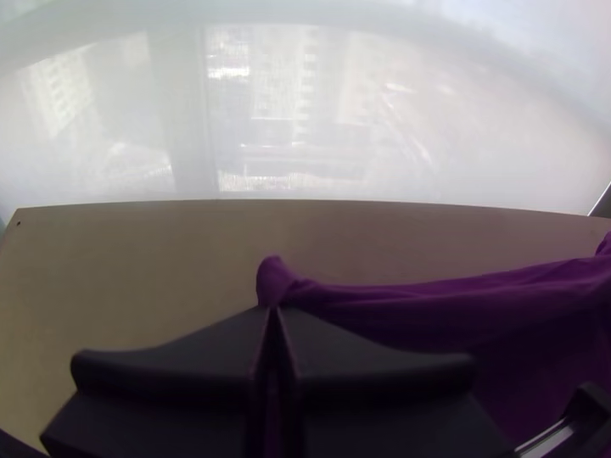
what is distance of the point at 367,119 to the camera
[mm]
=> approximately 480 mm
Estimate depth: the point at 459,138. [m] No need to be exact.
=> approximately 0.51 m
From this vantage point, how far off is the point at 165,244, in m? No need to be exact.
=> approximately 0.23 m
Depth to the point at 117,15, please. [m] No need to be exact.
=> approximately 0.27 m
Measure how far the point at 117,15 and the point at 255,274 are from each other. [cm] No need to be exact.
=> approximately 42 cm
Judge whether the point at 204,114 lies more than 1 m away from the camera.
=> no
